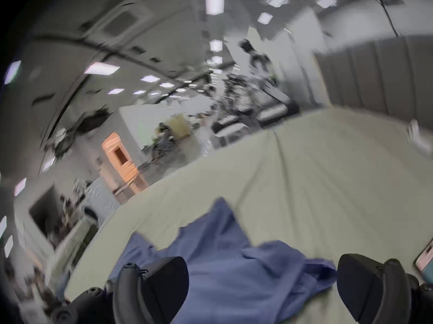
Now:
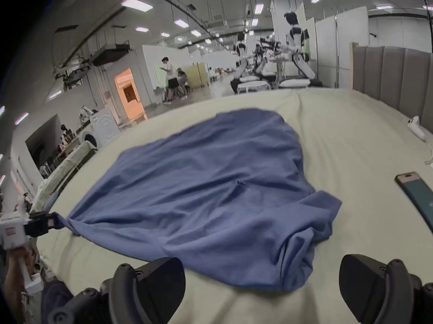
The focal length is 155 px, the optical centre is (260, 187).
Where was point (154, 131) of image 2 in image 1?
[141, 218]
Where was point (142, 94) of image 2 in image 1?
[132, 155]
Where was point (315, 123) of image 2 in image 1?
[303, 190]
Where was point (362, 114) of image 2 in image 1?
[353, 145]
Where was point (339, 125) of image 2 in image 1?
[332, 181]
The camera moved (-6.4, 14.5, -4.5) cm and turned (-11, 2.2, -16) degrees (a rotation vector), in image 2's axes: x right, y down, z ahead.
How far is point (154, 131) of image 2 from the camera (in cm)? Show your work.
Same point in image 1: (141, 218)
Lens distortion: too large to triangulate
Estimated depth ≈ 59.3 cm
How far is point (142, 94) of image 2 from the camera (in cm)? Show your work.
Same point in image 1: (132, 155)
Lens distortion: too large to triangulate
Estimated depth ≈ 480.4 cm
